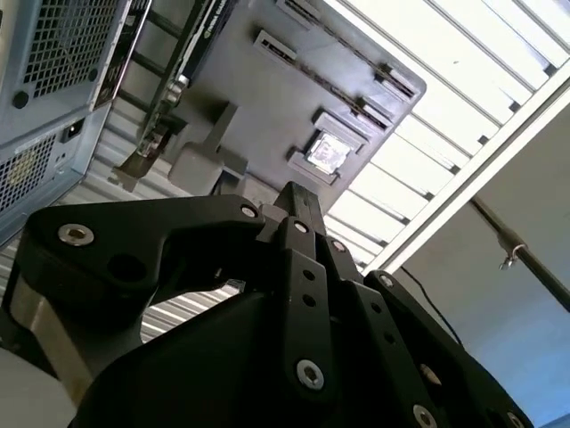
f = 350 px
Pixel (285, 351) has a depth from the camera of 6.4 cm.
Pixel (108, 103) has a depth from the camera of 33.7 cm.
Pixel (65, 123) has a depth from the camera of 26.4 cm.
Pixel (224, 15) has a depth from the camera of 24.8 cm.
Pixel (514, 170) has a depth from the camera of 115.9 cm.
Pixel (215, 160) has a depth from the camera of 23.2 cm.
